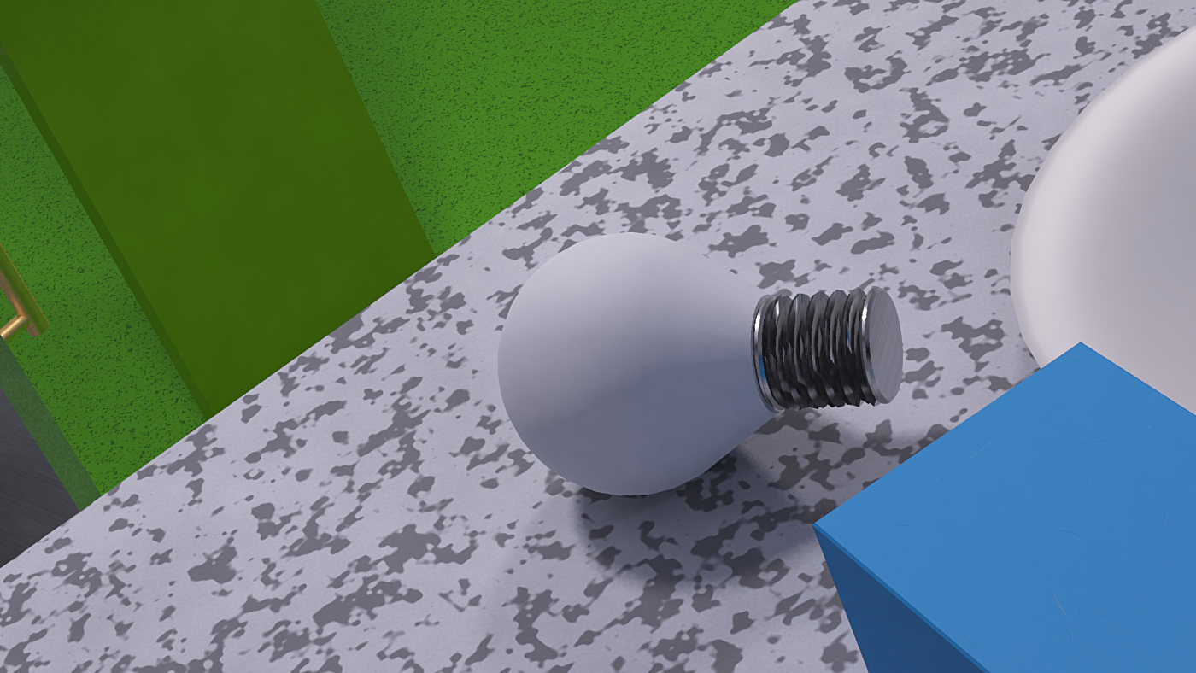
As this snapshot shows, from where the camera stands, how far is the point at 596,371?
0.49 metres

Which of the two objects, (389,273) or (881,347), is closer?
(881,347)

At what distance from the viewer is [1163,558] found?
15.03 inches

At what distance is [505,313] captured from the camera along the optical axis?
60.6 centimetres

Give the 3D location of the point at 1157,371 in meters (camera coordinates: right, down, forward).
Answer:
(0.117, 0.007, 0.488)

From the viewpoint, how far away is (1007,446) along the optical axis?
1.359 feet

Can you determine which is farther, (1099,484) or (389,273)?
(389,273)

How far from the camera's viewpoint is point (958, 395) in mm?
523

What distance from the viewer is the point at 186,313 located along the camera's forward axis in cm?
172.1

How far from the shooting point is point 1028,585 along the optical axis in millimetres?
387

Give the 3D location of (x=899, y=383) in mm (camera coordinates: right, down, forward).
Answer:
(65, 10, 504)

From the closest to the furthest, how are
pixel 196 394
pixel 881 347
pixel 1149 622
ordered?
pixel 1149 622
pixel 881 347
pixel 196 394

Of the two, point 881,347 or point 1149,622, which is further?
point 881,347

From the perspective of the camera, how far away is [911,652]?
0.41 metres

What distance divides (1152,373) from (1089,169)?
0.243ft

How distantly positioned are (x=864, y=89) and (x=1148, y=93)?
0.09m

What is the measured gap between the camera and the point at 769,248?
1.933 ft

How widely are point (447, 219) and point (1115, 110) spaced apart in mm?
1448

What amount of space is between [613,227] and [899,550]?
0.23 m

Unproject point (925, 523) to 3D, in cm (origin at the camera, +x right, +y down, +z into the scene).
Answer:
(5.7, 3.3, 40.6)

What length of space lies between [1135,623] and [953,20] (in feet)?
0.99

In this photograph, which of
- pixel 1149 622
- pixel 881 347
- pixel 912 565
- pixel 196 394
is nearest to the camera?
pixel 1149 622

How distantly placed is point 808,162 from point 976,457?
0.21 metres
